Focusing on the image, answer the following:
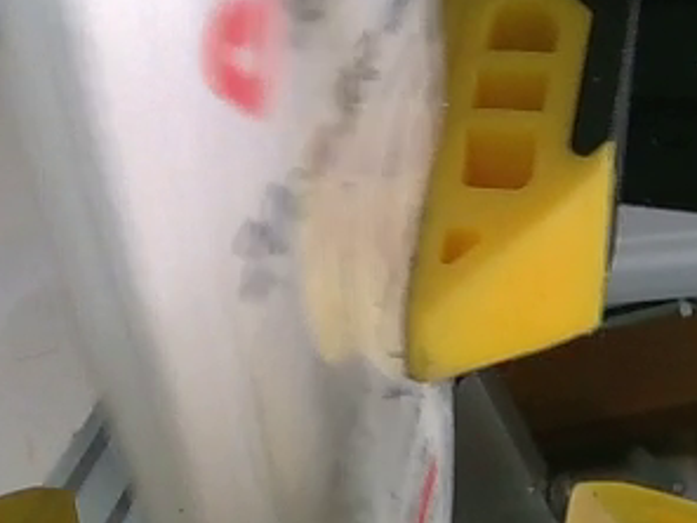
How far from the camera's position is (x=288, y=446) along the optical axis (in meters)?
0.095

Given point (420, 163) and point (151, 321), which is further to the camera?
point (420, 163)

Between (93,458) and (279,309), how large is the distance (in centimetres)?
36.3

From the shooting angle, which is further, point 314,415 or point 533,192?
point 533,192

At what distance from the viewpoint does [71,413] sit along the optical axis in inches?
16.49

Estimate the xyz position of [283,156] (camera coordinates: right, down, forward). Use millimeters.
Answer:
(-6, -10, 86)

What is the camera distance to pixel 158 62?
64 millimetres

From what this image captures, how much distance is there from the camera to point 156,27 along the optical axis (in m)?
0.063

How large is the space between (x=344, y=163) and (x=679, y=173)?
108 millimetres

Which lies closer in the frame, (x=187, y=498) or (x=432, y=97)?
(x=187, y=498)

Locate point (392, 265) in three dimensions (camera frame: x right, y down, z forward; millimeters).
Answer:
(5, 0, 119)

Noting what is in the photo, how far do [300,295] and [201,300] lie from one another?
0.020 m

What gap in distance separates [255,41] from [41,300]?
367 millimetres

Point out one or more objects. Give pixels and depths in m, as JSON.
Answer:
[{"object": "packet", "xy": [236, 95], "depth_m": 0.076}]

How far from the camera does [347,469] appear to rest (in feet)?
0.367

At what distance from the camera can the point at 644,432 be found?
0.971 m

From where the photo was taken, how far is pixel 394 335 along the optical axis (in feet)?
0.400

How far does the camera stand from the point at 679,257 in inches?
17.61
